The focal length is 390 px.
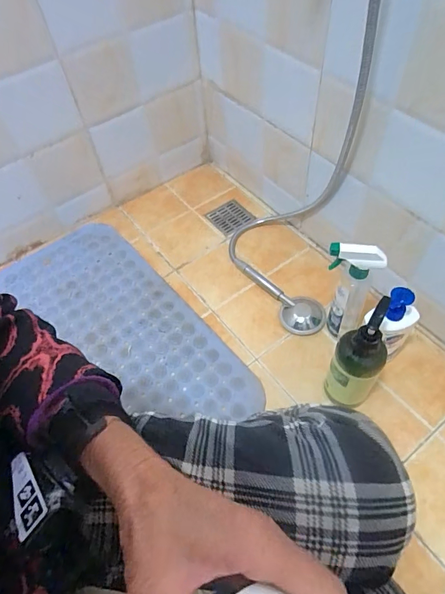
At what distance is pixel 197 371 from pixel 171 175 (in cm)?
58.2

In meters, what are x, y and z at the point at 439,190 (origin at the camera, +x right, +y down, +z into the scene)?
(0.335, -0.164, 0.605)

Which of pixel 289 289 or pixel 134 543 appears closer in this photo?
pixel 134 543

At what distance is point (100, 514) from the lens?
0.273 m

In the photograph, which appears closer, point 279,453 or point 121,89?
point 279,453

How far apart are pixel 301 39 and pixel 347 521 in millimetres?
754

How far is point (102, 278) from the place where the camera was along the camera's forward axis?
3.057ft

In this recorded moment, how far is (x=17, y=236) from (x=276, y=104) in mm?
652

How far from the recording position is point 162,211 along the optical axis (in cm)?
103.6

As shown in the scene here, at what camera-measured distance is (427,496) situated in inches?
24.23

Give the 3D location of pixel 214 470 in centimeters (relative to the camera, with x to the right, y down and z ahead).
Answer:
(-0.5, 11.8, 26.6)

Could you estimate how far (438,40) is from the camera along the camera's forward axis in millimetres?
481

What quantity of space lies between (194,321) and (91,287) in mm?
265

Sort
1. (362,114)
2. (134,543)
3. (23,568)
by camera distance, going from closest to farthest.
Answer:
(134,543) → (23,568) → (362,114)

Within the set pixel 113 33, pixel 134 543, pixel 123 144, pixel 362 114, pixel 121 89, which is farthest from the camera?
pixel 123 144

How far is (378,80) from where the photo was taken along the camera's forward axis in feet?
1.876

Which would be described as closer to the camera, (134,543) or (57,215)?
(134,543)

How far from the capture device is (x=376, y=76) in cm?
57.0

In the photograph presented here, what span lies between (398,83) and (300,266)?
423mm

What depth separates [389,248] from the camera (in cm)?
75.2

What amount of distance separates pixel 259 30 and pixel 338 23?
20.1 centimetres

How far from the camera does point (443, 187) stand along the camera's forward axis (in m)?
0.597

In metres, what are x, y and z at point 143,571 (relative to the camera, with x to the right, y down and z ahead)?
(-0.037, 0.127, 0.182)
